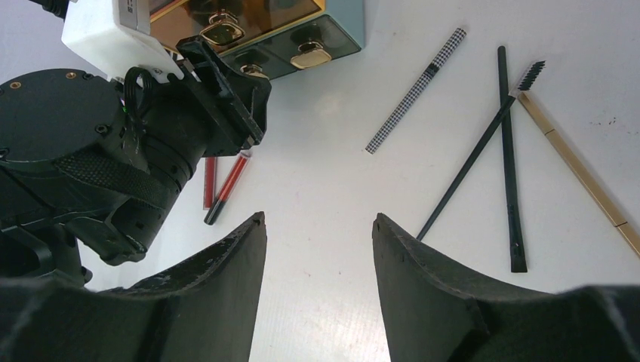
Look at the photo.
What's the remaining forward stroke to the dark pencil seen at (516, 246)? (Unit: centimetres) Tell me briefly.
The dark pencil seen at (516, 246): 2.8cm.
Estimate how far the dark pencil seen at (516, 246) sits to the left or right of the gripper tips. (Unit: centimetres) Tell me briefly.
Maybe 14.2cm right.
